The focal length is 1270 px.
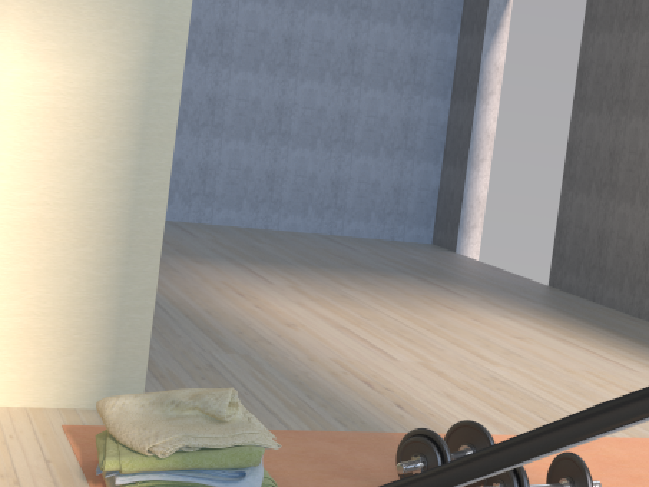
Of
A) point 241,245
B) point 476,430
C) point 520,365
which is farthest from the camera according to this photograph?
point 241,245

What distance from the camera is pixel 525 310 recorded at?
682cm

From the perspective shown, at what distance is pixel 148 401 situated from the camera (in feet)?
10.5

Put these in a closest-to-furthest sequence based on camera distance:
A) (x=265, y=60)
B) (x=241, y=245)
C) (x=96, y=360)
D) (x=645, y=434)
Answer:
1. (x=96, y=360)
2. (x=645, y=434)
3. (x=241, y=245)
4. (x=265, y=60)

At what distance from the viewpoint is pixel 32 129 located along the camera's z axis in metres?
3.60

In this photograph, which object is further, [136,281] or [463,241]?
[463,241]

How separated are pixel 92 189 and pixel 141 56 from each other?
0.40m

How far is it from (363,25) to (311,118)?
31.3 inches

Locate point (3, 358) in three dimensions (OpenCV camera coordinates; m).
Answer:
(-0.89, 0.32, 3.67)

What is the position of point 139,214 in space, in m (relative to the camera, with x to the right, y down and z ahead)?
(-0.53, -0.09, 3.73)

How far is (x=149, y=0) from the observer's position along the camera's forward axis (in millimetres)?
3645

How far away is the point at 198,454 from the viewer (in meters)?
2.96

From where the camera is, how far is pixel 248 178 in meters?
9.27

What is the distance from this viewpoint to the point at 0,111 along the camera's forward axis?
3.56 meters

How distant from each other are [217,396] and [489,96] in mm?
6449

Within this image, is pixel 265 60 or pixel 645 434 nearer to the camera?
pixel 645 434

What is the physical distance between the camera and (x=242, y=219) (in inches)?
366

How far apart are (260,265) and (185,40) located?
145 inches

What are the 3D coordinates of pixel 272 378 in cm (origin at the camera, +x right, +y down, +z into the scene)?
(-17, 46, 443)

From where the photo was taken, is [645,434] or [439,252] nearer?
[645,434]

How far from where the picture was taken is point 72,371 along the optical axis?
3731mm

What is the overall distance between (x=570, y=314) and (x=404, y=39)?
11.0 ft

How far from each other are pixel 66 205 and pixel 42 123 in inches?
9.4
